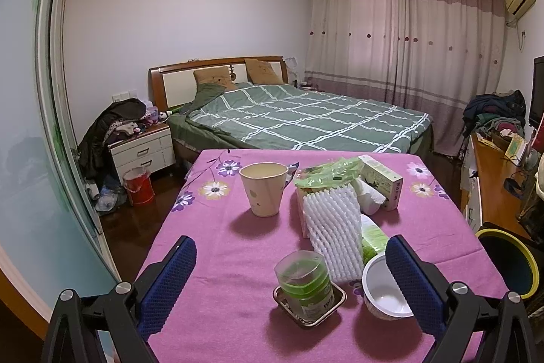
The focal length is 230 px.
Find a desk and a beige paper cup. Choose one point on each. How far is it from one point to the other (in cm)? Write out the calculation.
Desk: pixel (222, 266), depth ≈ 31.4 cm
Beige paper cup: pixel (264, 188), depth ≈ 38.8 cm
Offset in the image plane ≈ 12.7 cm
Depth offset = 38.8 - 31.4 = 7.4 cm
Total distance = √(offset in the image plane² + depth offset²) = √(12.7² + 7.4²) = 14.7 cm
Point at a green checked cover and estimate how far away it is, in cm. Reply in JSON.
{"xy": [308, 119], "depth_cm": 166.9}
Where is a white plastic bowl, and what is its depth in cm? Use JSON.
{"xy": [384, 298], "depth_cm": 25.9}
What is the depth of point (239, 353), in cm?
20.0
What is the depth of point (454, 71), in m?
2.155
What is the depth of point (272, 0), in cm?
255.5
